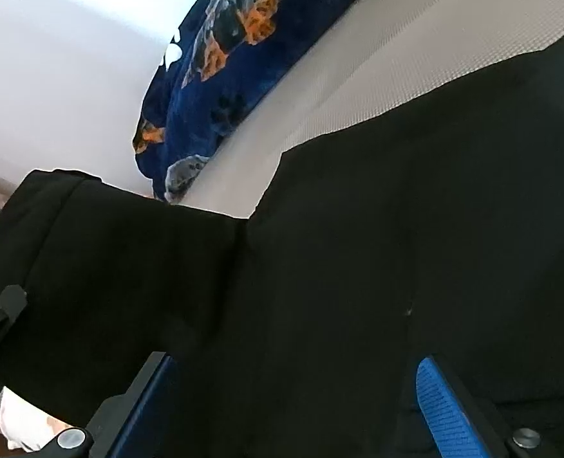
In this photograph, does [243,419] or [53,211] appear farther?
[53,211]

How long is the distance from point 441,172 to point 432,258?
4.4cm

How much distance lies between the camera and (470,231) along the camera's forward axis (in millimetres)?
146

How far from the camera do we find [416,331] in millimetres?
150

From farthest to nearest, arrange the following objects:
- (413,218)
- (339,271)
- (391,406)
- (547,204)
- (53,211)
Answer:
(53,211) → (339,271) → (413,218) → (391,406) → (547,204)

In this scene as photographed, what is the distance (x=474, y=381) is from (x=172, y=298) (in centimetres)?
20.9

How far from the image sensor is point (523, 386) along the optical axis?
0.10 meters

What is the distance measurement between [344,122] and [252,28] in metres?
0.26

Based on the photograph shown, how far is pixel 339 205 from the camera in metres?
0.23

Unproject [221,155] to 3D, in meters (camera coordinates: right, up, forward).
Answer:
(-0.095, 0.115, 0.609)

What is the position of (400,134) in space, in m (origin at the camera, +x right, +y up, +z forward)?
(0.066, 0.053, 0.210)

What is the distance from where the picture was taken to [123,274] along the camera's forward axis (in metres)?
0.26

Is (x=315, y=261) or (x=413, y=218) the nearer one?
(x=413, y=218)

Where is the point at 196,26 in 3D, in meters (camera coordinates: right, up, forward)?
(-0.149, 0.349, 0.610)

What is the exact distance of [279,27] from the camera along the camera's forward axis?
1.517ft

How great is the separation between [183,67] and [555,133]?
60.7 cm

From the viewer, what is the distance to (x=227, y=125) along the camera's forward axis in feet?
1.97

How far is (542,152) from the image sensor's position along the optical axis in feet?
0.43

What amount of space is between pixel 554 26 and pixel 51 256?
0.34 metres

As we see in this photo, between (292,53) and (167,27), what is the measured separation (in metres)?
0.32

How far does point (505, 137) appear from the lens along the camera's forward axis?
149 mm

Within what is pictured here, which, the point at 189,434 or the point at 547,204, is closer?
the point at 547,204

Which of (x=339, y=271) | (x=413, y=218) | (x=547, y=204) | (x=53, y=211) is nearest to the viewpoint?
(x=547, y=204)
